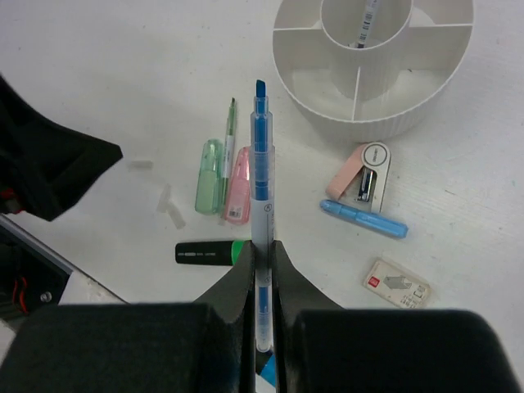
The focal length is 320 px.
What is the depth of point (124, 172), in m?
0.409
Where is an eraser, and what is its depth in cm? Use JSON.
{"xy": [391, 282], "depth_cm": 29.6}
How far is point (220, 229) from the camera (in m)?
0.365
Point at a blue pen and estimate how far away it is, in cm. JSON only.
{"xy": [373, 221], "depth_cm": 29.9}
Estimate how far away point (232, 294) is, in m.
0.085
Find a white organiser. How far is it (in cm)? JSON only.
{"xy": [366, 94], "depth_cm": 28.4}
